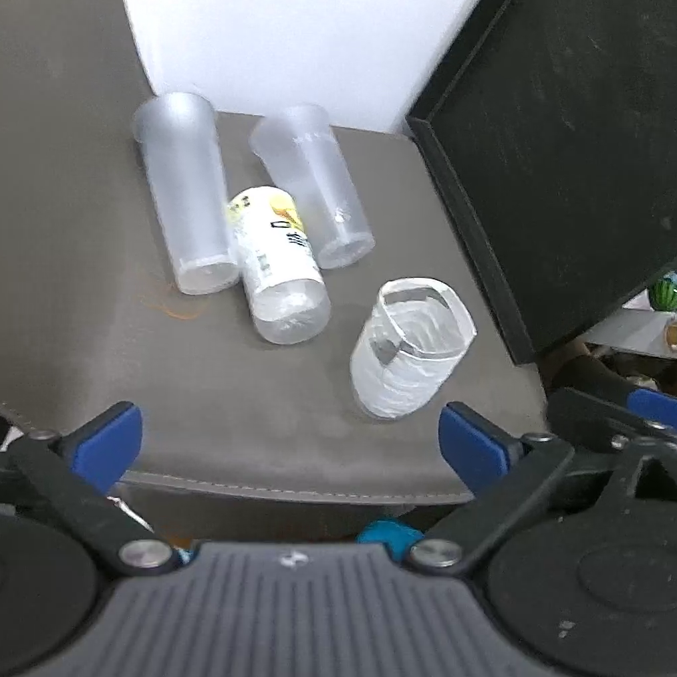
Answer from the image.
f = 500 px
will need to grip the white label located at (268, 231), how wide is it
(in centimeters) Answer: Close to 5.5 cm.
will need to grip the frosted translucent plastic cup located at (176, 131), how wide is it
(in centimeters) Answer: Close to 6.5 cm.
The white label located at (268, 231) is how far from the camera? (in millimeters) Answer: About 400 mm.
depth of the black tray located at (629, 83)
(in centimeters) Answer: 33.9 cm.
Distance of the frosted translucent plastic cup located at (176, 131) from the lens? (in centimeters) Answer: Estimated at 43.1 cm.
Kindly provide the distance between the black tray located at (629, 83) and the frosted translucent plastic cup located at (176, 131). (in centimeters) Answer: approx 41.7 cm
